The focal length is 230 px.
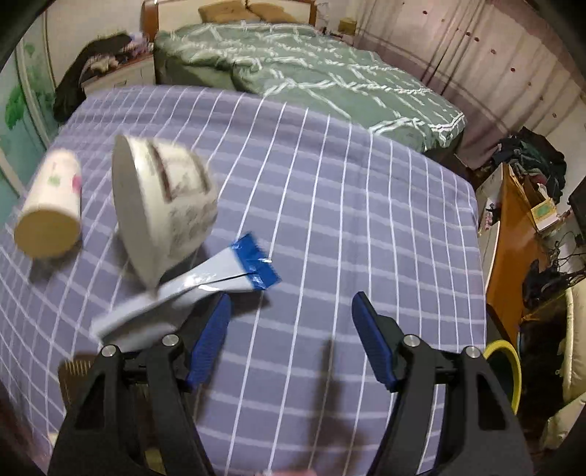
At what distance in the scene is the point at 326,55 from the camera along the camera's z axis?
109.4cm

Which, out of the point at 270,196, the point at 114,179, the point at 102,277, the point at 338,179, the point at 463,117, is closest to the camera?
the point at 114,179

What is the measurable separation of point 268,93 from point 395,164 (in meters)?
0.618

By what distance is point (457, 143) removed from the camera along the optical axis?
133.3 centimetres

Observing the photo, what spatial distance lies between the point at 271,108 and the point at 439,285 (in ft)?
0.862

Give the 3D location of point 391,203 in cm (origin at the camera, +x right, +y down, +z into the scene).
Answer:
(10.5, -3.8, 21.6)

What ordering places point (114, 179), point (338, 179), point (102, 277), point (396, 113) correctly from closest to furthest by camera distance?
point (114, 179)
point (102, 277)
point (338, 179)
point (396, 113)

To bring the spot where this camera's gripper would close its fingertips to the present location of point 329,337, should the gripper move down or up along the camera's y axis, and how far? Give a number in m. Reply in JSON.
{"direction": "down", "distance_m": 0.031}

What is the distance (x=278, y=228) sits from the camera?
0.180 m

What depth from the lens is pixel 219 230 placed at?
0.169 metres

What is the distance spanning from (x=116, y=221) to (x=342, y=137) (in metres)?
0.246

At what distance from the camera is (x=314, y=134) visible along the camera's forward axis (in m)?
0.230

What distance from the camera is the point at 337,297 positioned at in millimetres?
160

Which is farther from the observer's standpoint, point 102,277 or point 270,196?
point 270,196

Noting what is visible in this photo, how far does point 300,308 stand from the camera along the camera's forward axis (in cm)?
15.2

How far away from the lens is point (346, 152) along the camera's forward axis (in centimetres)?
23.0

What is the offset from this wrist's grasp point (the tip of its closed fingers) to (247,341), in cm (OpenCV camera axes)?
(-2.9, 2.9, 0.5)

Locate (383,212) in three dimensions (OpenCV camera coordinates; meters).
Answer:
(0.092, -0.028, 0.209)

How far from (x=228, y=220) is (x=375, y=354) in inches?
5.61

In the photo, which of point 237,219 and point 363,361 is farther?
point 237,219

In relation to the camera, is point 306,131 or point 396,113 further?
point 396,113

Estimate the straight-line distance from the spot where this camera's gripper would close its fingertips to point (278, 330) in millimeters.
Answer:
28

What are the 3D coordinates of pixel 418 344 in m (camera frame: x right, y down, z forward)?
(0.048, 0.039, 0.068)

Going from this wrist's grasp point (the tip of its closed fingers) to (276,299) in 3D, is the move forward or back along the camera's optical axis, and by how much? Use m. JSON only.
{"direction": "forward", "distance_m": 0.023}

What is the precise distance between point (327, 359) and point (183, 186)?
0.450ft

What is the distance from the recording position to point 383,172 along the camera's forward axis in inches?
9.03

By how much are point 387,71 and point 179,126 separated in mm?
1723
